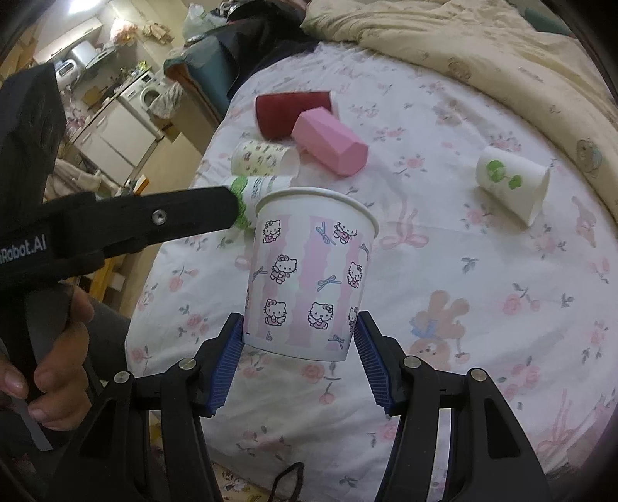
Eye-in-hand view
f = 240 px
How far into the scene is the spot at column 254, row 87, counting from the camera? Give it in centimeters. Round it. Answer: Looks like 48 cm.
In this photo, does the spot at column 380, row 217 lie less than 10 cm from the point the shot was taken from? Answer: No
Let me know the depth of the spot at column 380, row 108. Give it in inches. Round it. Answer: Estimated at 13 in.
